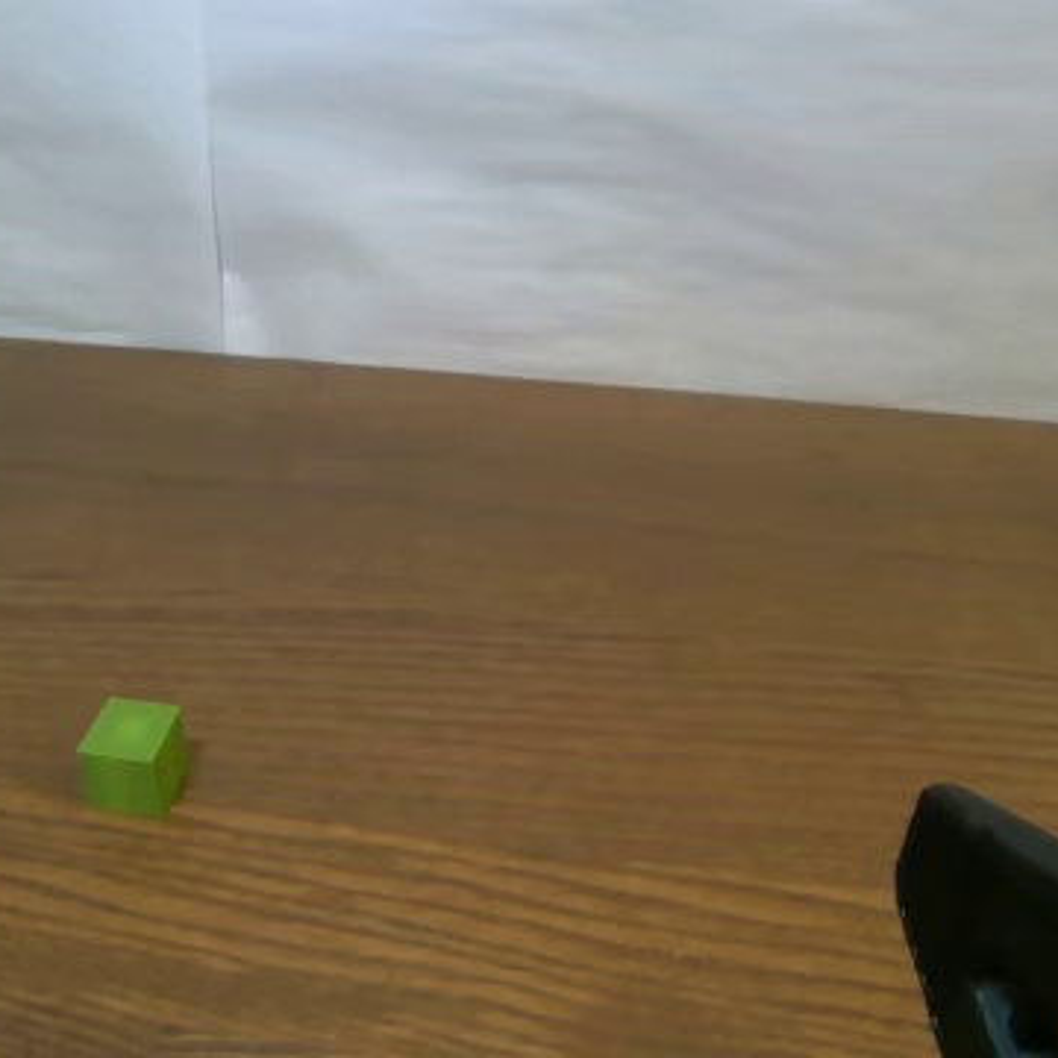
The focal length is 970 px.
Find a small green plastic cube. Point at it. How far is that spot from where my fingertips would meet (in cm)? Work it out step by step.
Where the fingertips would meet: pixel (427, 835), depth ≈ 9.9 cm
Small green plastic cube: pixel (130, 750), depth ≈ 30.5 cm
Ahead = object depth - fingertip depth = 30.5 - 9.9 = 20.6 cm
Right of the fingertips ≈ -9.3 cm
Down from the fingertips ≈ 3.7 cm
Distance = √(ahead² + right² + down²) = √(20.6² + (-9.3)² + 3.7²) = 22.9 cm
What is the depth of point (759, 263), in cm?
57.8
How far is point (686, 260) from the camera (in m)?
0.583
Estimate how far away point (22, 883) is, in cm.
29.4
